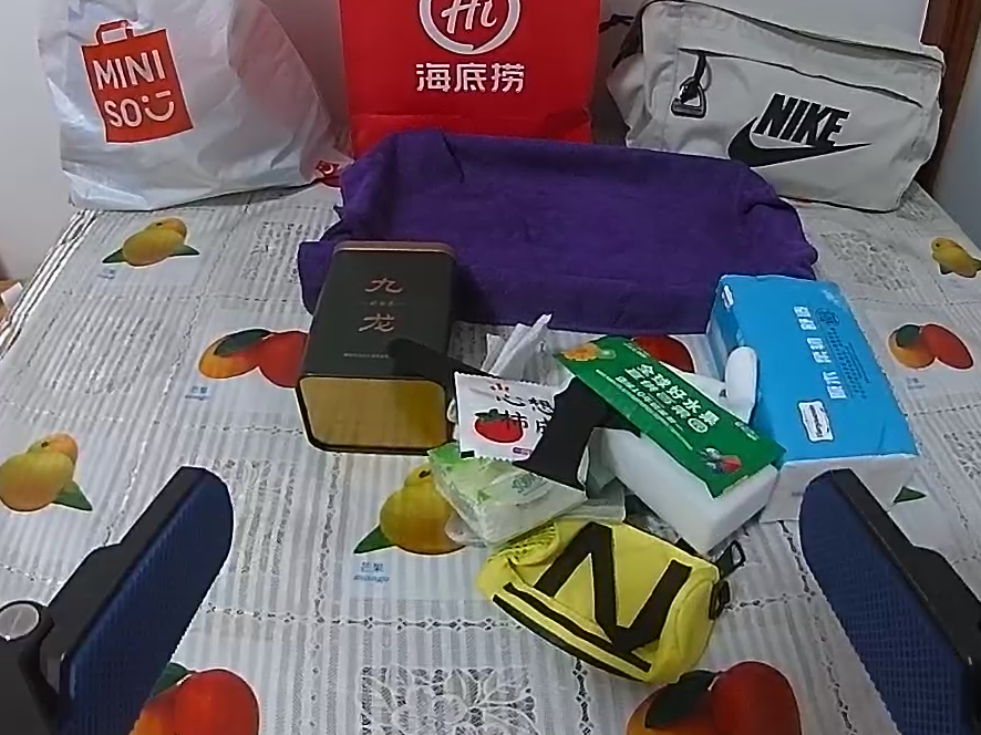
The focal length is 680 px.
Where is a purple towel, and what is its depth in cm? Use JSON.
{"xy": [553, 226], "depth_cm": 55.7}
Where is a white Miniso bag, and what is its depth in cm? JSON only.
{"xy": [159, 32], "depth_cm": 43.4}
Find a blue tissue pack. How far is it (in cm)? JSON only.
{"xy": [813, 381], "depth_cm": 34.9}
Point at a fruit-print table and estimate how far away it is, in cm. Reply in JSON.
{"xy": [420, 718], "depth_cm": 24.9}
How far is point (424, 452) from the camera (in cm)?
37.4
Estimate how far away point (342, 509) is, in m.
0.34
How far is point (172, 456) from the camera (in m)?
0.35
